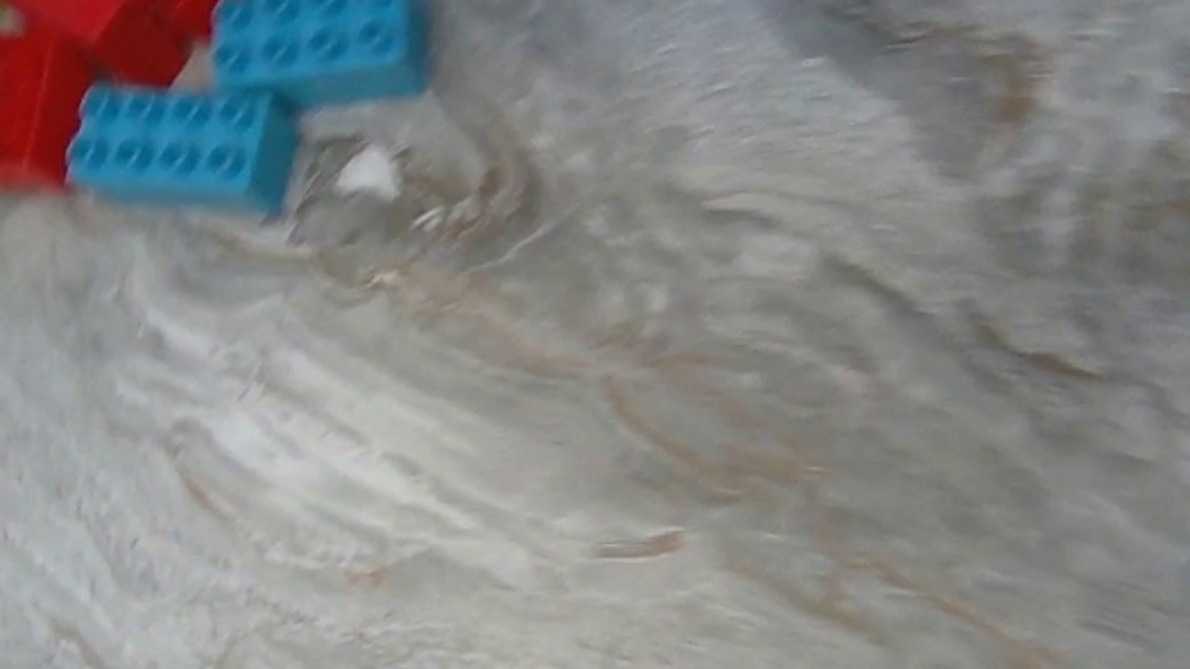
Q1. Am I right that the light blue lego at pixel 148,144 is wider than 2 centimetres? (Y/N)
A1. Y

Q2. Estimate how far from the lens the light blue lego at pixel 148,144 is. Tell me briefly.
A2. Roughly 27.5 centimetres.

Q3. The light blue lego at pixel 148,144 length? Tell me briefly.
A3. Estimated 6.6 centimetres.

